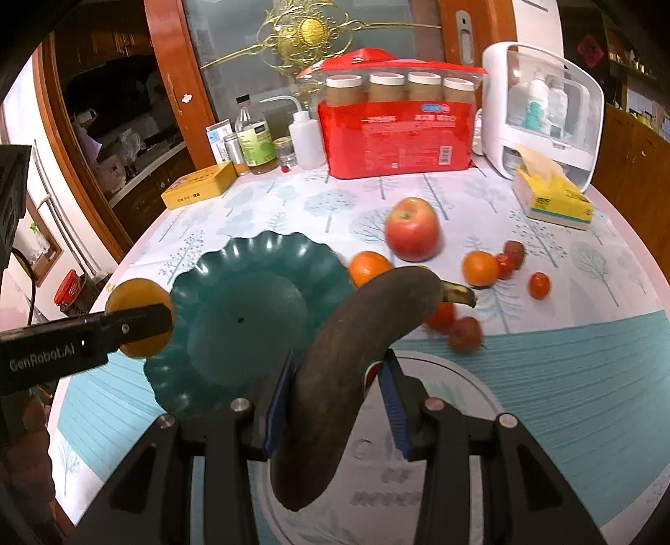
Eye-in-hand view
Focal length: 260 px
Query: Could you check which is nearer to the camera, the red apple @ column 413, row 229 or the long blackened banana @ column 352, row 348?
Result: the long blackened banana
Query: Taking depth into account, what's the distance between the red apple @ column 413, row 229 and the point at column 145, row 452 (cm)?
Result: 26.6 centimeters
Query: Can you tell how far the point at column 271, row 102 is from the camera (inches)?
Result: 17.3 inches
